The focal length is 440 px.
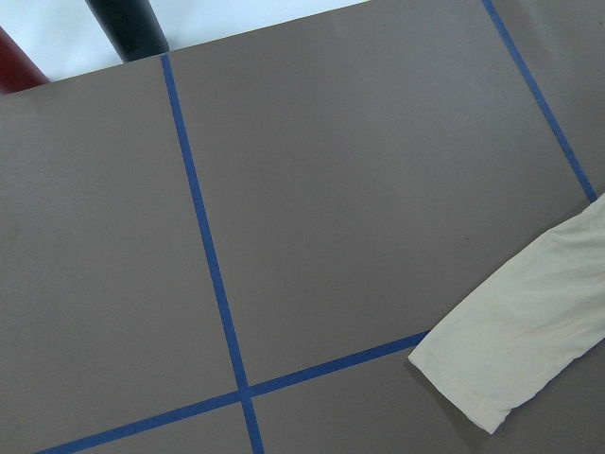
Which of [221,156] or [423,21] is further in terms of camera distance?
[423,21]

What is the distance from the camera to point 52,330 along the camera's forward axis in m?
0.431

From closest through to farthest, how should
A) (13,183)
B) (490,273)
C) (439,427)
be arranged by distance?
(439,427), (490,273), (13,183)

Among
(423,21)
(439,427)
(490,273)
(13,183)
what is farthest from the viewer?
(423,21)

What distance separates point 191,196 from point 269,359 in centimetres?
19.0

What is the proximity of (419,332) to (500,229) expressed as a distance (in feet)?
0.454

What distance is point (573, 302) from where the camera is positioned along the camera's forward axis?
0.427 meters

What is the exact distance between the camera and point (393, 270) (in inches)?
17.43

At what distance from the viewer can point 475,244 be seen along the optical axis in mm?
449

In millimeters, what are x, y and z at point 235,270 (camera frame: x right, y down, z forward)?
(-68, 41, 446)

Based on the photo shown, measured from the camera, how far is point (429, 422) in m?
0.401

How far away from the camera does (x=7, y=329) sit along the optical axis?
0.433 m

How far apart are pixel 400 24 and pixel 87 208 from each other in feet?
1.375

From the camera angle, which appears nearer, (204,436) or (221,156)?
(204,436)

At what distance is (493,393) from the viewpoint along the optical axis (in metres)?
0.402

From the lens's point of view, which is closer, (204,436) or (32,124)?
(204,436)

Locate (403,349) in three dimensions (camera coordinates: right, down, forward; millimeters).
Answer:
(96, 114, 420)

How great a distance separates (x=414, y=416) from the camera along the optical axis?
1.321ft

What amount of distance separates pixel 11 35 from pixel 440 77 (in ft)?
2.073

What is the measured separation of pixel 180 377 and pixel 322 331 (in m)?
0.142

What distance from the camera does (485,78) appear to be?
1.662 feet

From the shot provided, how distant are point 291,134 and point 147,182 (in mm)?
165

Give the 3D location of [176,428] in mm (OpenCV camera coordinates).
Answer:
(-116, 183, 403)
